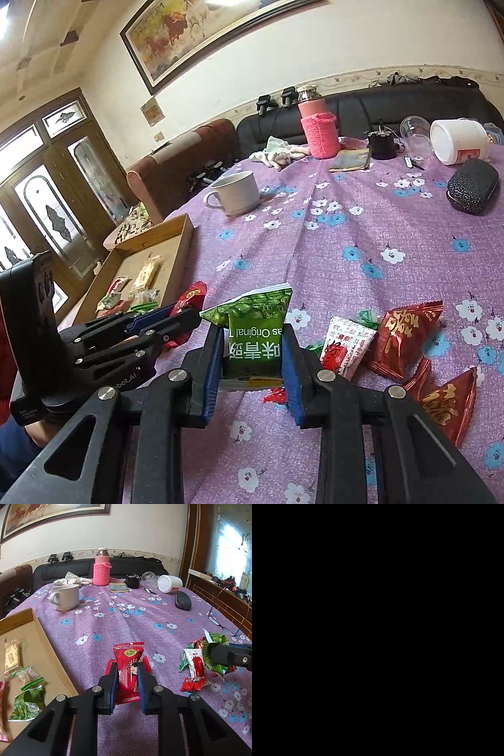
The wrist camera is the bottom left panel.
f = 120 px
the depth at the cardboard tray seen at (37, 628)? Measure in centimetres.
21.8 centimetres.
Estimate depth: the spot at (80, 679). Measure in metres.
0.154 metres.
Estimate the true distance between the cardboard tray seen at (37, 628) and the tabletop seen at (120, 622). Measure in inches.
7.9 inches.
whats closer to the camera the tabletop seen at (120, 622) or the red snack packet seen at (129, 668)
The red snack packet.
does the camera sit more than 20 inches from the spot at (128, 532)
Yes.
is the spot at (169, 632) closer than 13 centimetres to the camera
No.
